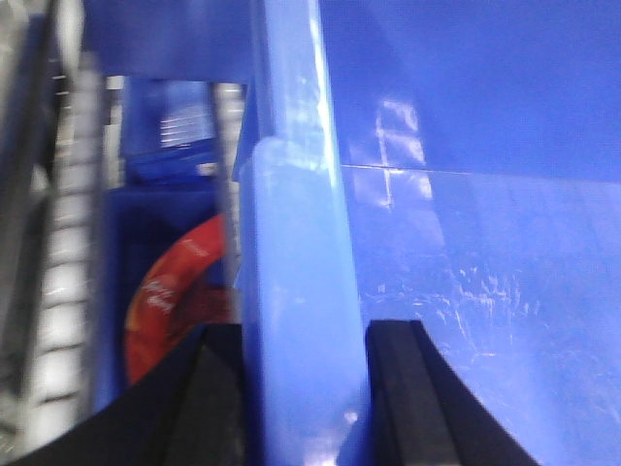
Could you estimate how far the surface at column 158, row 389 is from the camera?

8.0 centimeters.

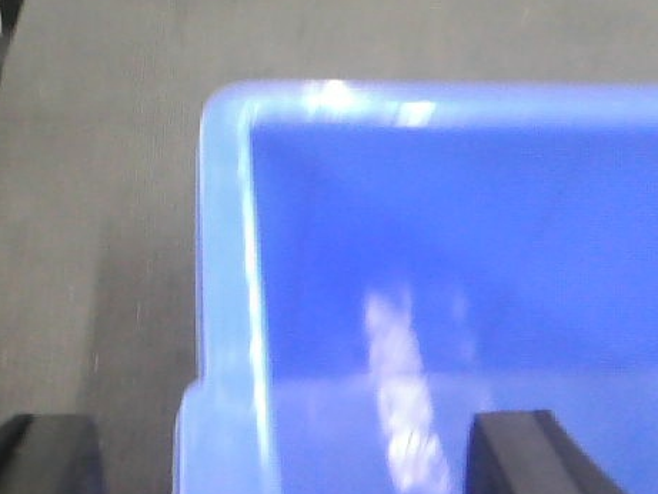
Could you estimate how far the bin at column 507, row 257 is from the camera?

31.3 centimeters.

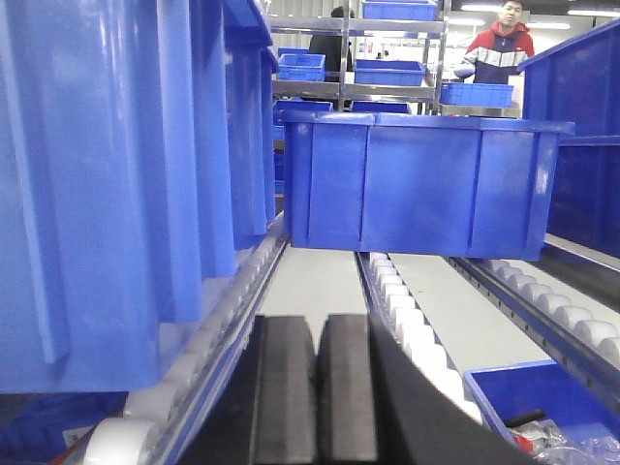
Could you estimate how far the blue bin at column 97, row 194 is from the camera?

19.2 centimeters.

